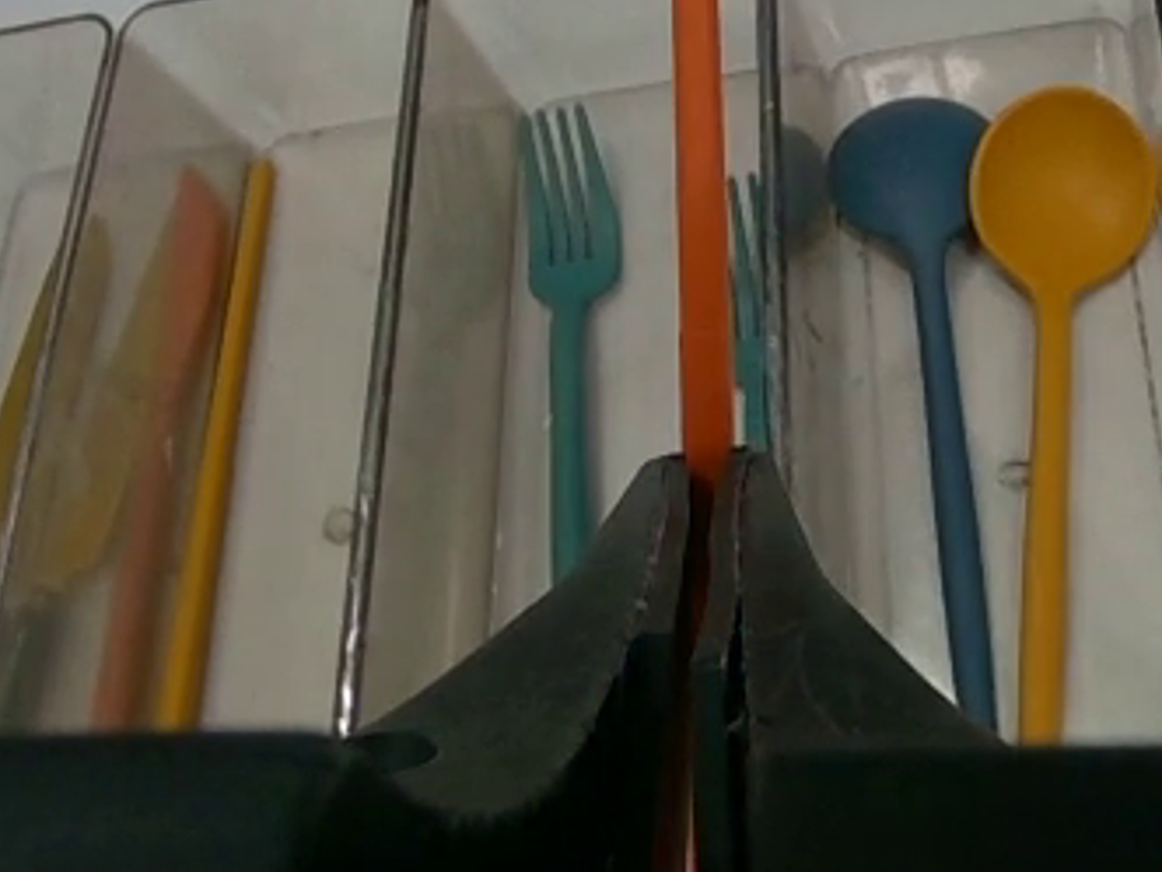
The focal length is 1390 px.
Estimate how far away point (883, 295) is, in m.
0.317
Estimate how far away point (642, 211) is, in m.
0.340
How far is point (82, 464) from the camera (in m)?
0.294
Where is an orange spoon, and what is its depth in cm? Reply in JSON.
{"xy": [1062, 166], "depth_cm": 30.3}
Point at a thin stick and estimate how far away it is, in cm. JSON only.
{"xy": [215, 471], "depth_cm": 33.2}
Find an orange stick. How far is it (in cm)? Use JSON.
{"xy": [698, 61], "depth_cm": 14.1}
